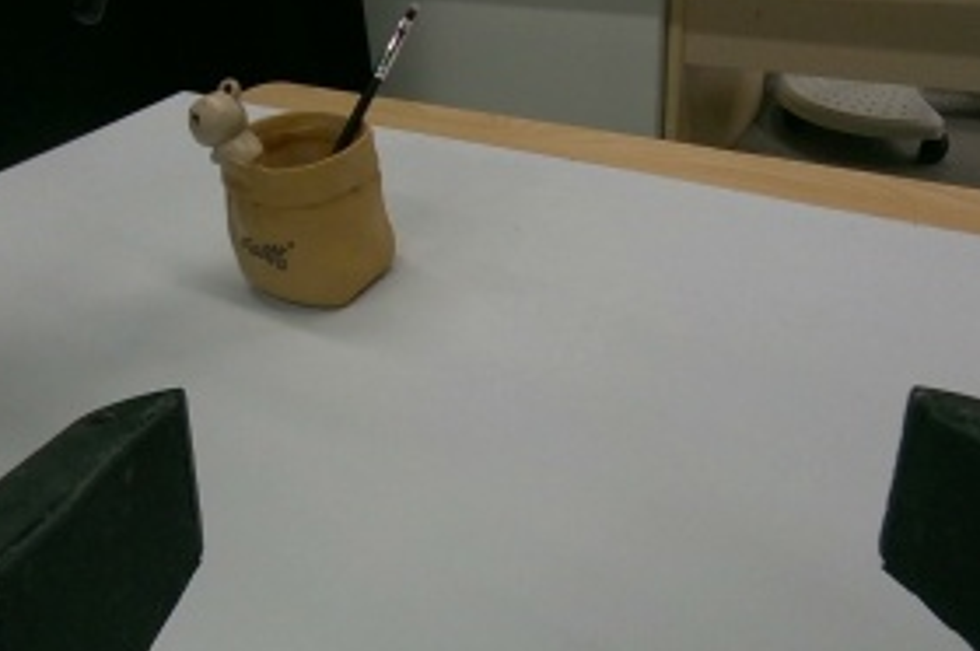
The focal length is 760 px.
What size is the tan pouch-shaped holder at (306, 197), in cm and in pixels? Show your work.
Actual span ≈ 10.3 cm
Edge pixels: (287, 113), (325, 305)
Span in pixels = sqrt((325 - 287)^2 + (305 - 113)^2) = 196 px
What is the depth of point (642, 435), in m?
0.293
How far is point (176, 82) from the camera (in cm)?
123.4
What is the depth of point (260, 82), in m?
1.372
